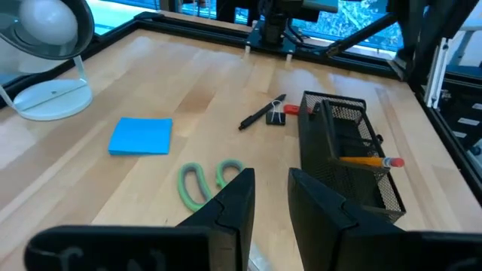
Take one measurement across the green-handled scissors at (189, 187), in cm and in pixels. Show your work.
True size ≈ 3.5 cm
Edges: (178, 192), (206, 181)
Size in pixels = √((206 - 178)² + (192 - 181)²) = 30 px
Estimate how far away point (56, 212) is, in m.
0.259
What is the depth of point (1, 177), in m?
0.282
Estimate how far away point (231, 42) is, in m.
0.635
